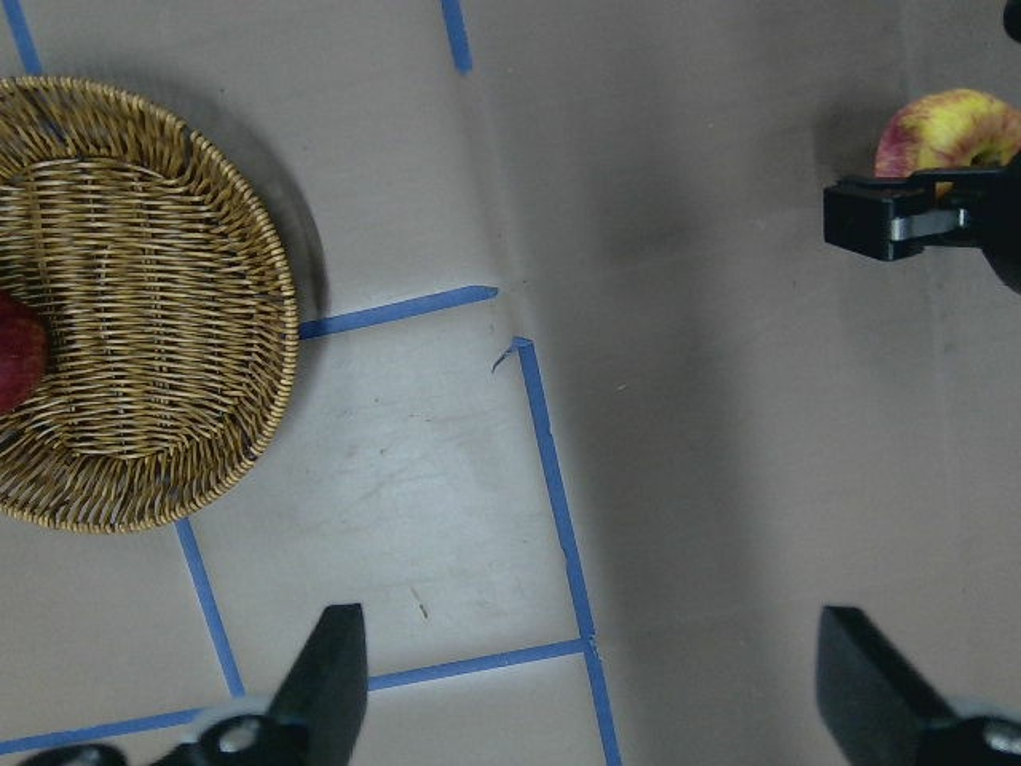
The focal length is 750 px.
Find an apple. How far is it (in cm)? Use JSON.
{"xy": [23, 334], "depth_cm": 41.4}
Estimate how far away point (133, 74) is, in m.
0.413
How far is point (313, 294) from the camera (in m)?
0.441
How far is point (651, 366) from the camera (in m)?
0.447
